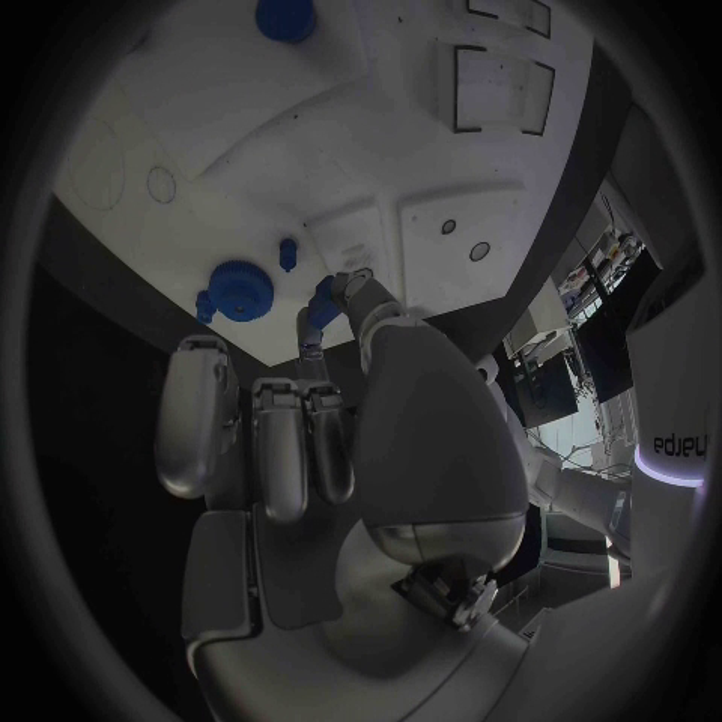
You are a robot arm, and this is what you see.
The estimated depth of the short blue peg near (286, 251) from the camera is 13.7cm.
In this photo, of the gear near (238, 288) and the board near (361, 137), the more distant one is the gear.
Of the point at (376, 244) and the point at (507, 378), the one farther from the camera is the point at (507, 378).
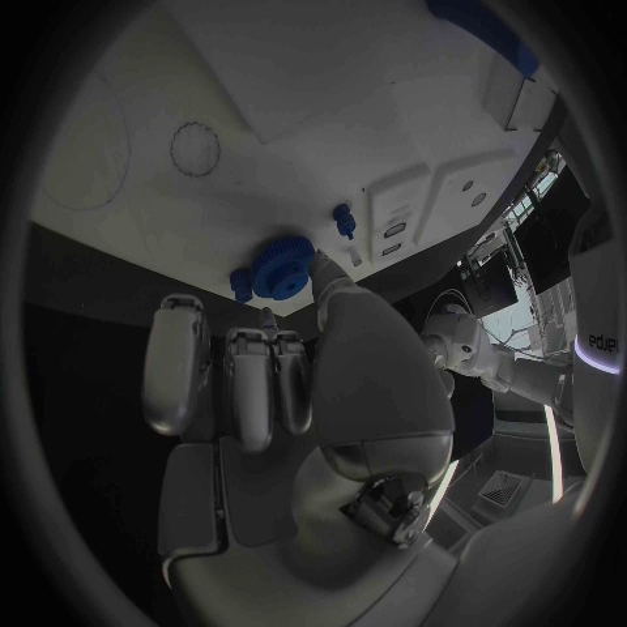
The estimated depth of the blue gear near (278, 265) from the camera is 13.2cm.
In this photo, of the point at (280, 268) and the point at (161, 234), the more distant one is the point at (280, 268).
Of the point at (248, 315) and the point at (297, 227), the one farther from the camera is the point at (248, 315).
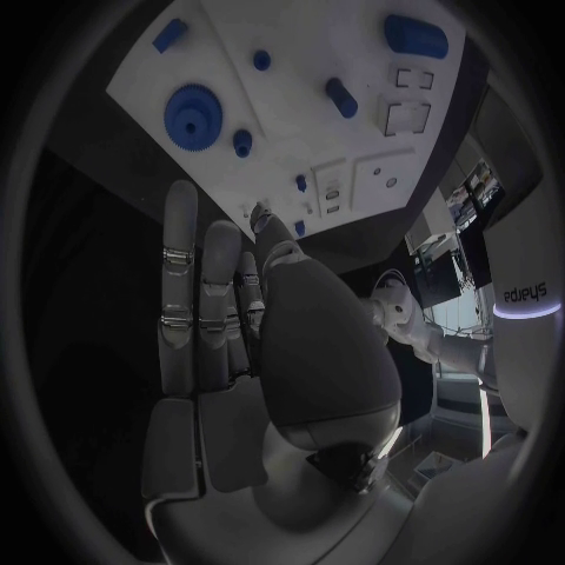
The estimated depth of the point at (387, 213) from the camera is 32.6cm.
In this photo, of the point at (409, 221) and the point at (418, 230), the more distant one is the point at (418, 230).
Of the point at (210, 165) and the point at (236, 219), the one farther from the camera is the point at (236, 219).
